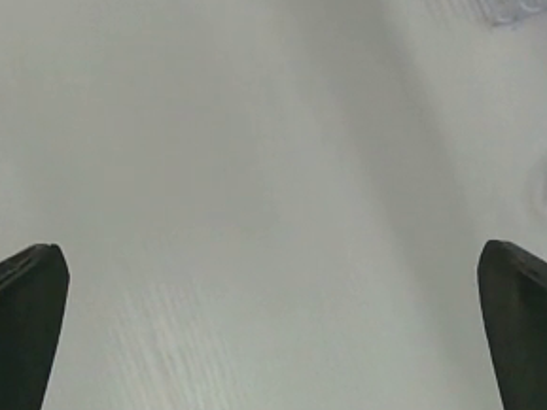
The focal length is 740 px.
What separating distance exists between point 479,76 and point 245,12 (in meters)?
0.205

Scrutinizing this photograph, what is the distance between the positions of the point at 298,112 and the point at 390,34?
0.111 metres

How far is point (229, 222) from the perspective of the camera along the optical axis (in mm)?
438

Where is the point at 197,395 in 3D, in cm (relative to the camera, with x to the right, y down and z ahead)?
(-4.1, 10.3, 40.4)

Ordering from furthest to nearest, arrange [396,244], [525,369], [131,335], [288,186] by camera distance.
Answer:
[396,244], [288,186], [131,335], [525,369]

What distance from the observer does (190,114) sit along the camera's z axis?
44.1cm

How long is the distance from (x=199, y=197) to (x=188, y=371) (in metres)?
0.098

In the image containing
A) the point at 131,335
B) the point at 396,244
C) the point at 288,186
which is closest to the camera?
the point at 131,335

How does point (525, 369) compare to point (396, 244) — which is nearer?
point (525, 369)

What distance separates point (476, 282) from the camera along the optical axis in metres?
0.522

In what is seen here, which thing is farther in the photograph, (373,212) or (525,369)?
(373,212)

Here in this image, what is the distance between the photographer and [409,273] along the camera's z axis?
19.51 inches

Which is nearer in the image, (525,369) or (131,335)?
(525,369)

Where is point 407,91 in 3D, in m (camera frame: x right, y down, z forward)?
(0.097, -0.082, 0.533)

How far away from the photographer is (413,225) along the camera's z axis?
0.506 m

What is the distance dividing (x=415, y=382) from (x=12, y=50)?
315 mm

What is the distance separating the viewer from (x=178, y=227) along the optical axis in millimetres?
421

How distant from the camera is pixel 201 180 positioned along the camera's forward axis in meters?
0.435

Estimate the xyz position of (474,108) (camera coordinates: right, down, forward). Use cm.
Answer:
(15.3, -7.4, 56.2)

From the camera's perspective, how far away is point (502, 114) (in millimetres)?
575

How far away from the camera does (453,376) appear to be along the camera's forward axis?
1.617ft

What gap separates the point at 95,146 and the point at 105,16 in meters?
0.081

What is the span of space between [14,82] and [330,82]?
0.684ft
